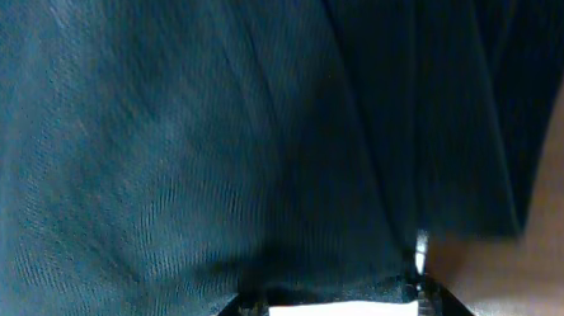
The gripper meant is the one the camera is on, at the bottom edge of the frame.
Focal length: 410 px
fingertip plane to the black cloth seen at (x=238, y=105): 0.012m
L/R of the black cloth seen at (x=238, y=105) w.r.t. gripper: left
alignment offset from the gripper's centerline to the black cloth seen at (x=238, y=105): left 0.022m; up 0.046m
